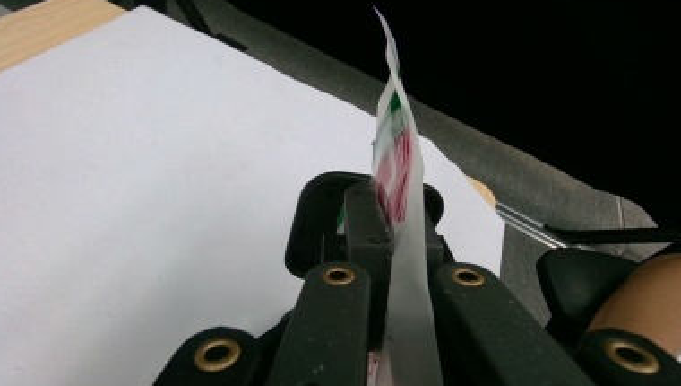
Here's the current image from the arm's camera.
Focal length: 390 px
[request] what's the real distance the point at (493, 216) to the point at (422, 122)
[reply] roughly 119.1 centimetres
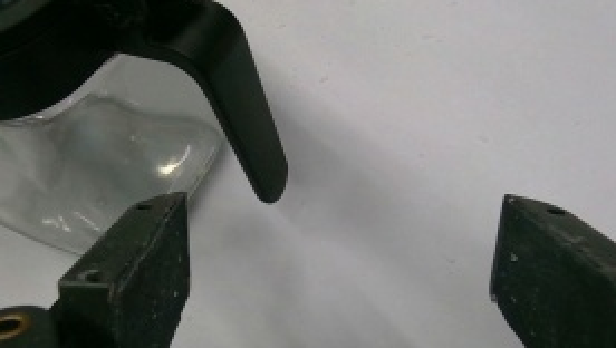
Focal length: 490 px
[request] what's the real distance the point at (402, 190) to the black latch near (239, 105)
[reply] roughly 6.9 centimetres
